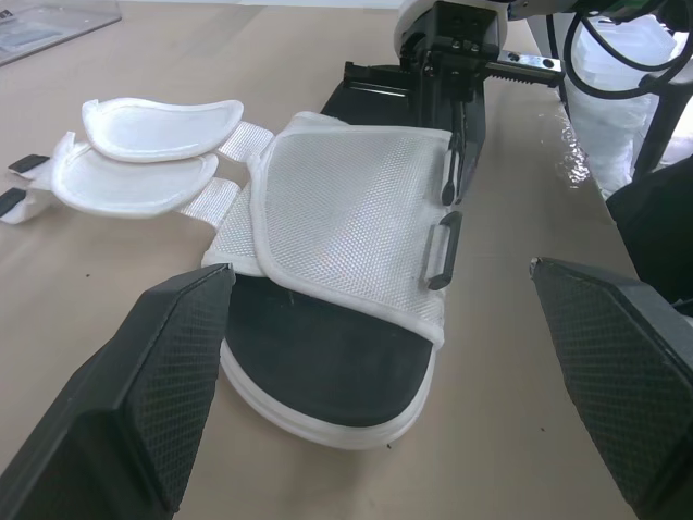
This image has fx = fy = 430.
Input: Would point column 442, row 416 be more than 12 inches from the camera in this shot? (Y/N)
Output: N
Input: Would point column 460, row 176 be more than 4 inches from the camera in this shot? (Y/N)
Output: Y
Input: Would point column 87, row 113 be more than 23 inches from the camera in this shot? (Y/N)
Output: N
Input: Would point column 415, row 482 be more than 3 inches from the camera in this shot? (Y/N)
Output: Y
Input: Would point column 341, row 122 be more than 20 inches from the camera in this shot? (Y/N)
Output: N
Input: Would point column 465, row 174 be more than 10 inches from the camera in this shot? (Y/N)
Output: N
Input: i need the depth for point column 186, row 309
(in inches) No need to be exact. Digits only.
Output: 3
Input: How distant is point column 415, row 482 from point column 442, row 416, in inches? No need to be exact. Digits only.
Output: 1
